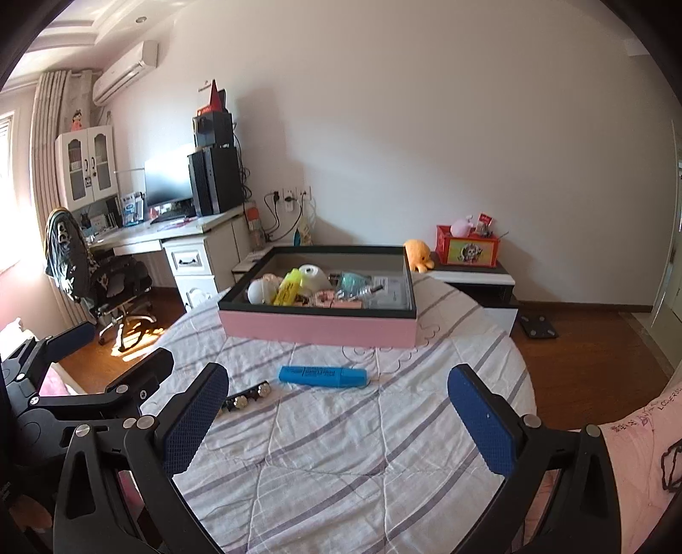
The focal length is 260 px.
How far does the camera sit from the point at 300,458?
0.681ft

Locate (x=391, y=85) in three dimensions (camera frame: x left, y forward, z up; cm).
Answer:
(-30.8, 109.4, 114.2)

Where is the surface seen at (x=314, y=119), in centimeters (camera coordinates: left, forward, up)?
(12.4, 126.1, 98.1)

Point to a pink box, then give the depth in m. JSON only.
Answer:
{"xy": [318, 326], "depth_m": 0.346}

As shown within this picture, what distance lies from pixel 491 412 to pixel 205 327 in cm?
42.9

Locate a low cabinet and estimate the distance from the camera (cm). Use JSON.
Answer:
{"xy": [478, 277], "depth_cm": 117.3}

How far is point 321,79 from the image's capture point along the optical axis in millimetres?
1134

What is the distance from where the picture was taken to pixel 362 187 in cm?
140.9

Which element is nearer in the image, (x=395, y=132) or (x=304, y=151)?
(x=395, y=132)

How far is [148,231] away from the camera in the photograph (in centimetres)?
125.8

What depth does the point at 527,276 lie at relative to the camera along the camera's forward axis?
4.730 ft

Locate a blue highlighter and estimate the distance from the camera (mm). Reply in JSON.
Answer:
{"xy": [323, 376], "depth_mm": 289}

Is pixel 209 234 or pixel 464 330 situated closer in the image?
pixel 464 330

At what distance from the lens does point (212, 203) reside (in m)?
1.248

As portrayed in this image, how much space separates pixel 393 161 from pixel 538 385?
1.437 m

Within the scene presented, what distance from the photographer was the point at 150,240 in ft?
3.795

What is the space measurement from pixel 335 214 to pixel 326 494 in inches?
58.20

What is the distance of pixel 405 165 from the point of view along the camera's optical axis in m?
1.307

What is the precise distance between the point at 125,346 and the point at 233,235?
3.972 ft

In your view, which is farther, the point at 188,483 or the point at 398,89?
the point at 398,89
